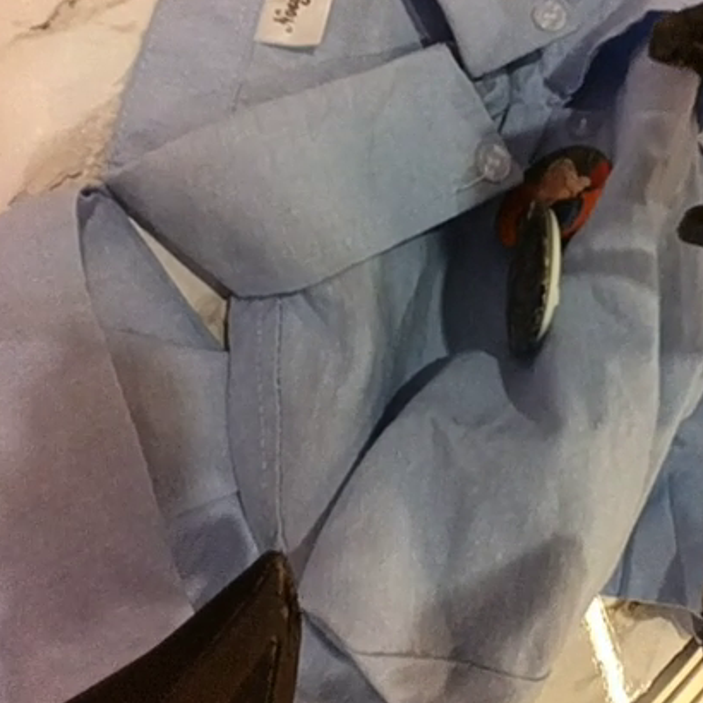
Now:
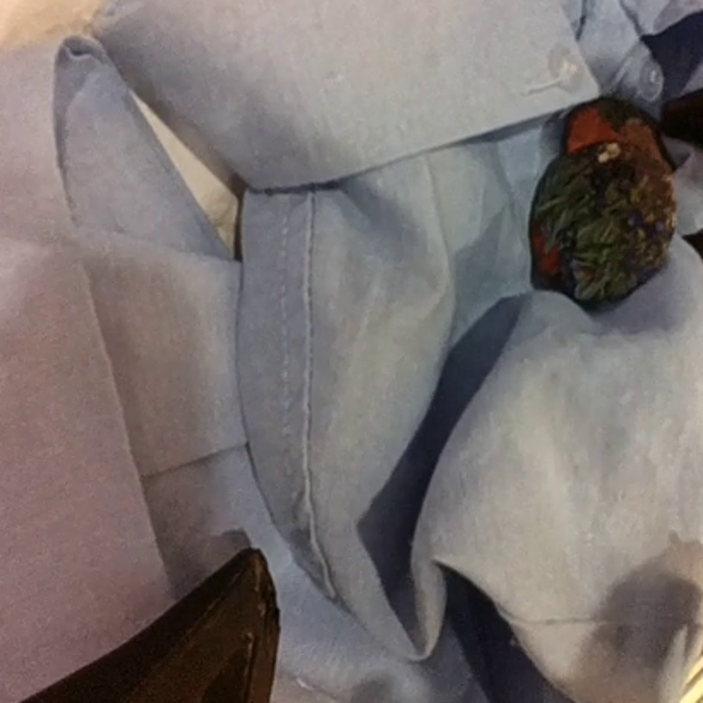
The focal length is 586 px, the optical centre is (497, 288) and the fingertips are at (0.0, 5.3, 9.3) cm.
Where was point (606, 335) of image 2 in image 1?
[516, 386]
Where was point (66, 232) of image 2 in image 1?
[97, 337]
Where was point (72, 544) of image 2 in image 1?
[112, 571]
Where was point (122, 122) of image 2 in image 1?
[126, 244]
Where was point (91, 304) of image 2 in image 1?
[119, 389]
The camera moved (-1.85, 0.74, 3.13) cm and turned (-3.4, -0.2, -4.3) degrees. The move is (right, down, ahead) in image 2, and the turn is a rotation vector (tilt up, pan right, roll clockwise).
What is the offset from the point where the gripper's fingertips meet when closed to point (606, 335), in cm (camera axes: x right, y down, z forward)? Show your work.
In image 1: (516, 386)
Lens distortion: small
Without the rotation = (516, 386) rotated by (3.4, 0.2, 4.3) degrees = (512, 352)
Shift in x = 512 - 606 = -94 px
Pixels from centre = 512 - 497 = 15 px
Depth = (focal length × move right - pixels from centre × move ahead) / shift = (586 × (-1.85) - 15 × 3.13) / (-94) = (-1084.1 - 46.95) / (-94) = -1131.05 / (-94) = 12.0 cm
Right of the camera = (x - centre x) × depth / focal length = (606 - 497) × 12.0 / 586 = 2.2 cm
Down from the camera = (y - centre y) × depth / focal length = (335 - 288) × 12.0 / 586 = 1.0 cm
From the fingertips = (right, down, depth) - fingertips = (2.2, 1.0, 12.0) - (0.0, 5.3, 9.3) = (2.2, -4.3, 2.7) cm
If I closed now, would that point be between the fingertips? no
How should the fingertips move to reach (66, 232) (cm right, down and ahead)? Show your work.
In image 1: (97, 337)
Lens distortion: too large to triangulate
Depth ≈ 8.5 cm
Right of the camera ≈ -7.7 cm
Down from the camera ≈ -1.0 cm
From the fingertips = (right, down, depth) - fingertips = (-7.7, -1.0, 8.5) - (0.0, 5.3, 9.3) = (-7.7, -6.3, -0.8) cm
If I closed now, would that point be between the fingertips? no
